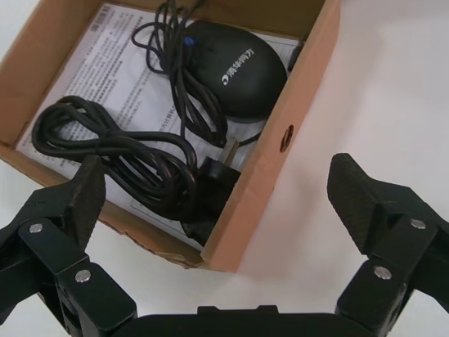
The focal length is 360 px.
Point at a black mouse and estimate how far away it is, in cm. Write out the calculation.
Location: (236, 66)
Edges: (208, 87), (264, 41)
Size in the image = √((264 − 208)² + (87 − 41)²) = 72 px
Actual size ≈ 4.8 cm
Distance = focal length × actual size / size in the image = 360 × 4.8 / 72 = 24.0 cm
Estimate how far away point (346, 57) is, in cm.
24.0
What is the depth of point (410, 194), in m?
0.115
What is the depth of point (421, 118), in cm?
21.1
